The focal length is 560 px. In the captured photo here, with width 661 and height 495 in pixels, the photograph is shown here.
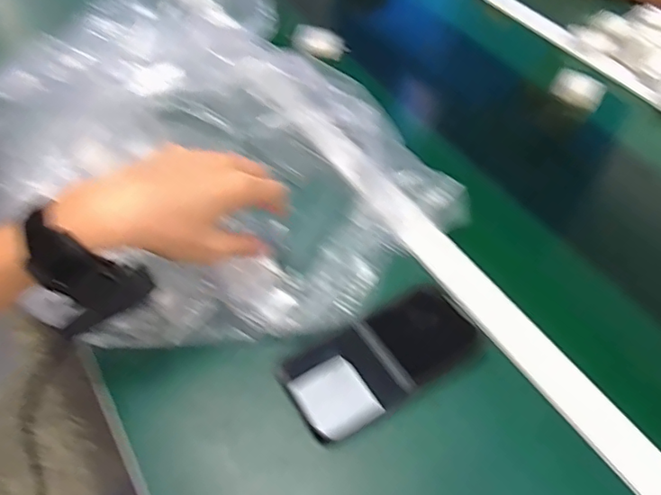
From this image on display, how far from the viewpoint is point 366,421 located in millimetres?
423

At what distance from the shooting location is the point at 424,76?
1.92 metres

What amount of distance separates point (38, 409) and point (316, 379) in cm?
94.2

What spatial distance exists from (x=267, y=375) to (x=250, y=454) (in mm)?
62

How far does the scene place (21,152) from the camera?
0.57m

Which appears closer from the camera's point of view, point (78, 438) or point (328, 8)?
point (78, 438)

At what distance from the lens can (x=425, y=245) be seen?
52.9cm

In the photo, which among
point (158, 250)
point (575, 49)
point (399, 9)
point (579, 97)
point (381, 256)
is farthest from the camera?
point (399, 9)

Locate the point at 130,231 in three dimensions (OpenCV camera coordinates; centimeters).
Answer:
(-13.5, -1.1, 37.5)

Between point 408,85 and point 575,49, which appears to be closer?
point 575,49

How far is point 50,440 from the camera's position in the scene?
1108 millimetres

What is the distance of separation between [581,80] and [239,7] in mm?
452

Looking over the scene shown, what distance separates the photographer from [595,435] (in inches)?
17.42

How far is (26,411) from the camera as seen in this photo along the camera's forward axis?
3.736ft

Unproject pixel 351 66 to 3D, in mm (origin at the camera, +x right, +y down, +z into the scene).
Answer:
(78, -668, 2044)

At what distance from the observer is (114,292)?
1.295 ft

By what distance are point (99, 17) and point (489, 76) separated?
4.828ft

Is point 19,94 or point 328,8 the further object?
point 328,8

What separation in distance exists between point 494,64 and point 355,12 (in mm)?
541

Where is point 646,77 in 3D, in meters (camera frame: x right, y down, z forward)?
(0.437, -0.235, 0.769)

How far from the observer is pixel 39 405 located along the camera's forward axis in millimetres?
1144

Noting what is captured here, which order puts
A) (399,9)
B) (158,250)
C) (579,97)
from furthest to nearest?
(399,9) > (579,97) > (158,250)

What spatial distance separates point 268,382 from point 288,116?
9.88 inches
